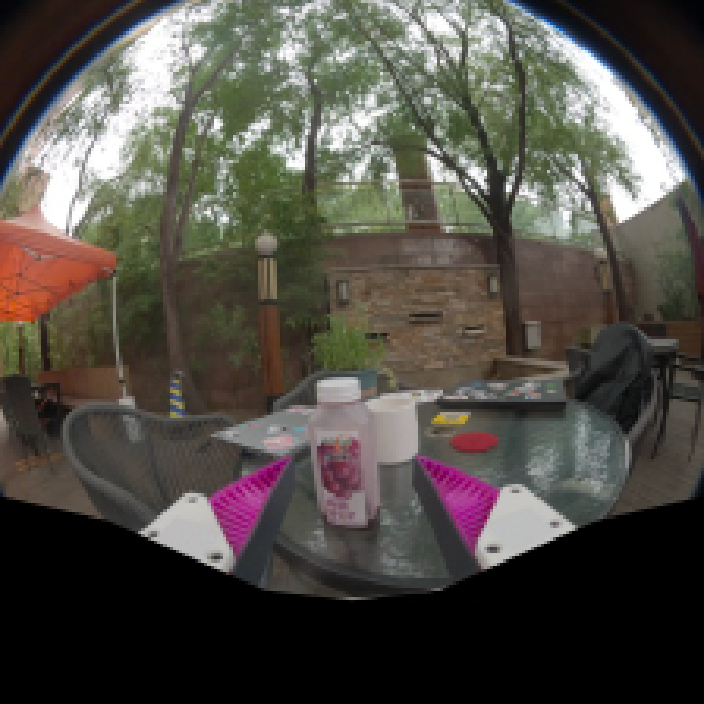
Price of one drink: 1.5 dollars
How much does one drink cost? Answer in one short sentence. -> One drink costs 1.5 dollars.
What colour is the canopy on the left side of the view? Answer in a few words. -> Orange-red
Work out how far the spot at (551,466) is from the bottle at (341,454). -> ~0.32 metres
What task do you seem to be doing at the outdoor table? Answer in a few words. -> Picking up a bottle
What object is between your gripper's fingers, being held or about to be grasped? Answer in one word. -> Bottle
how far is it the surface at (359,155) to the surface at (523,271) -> ~3.07 metres
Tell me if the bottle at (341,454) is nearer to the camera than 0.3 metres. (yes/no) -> yes
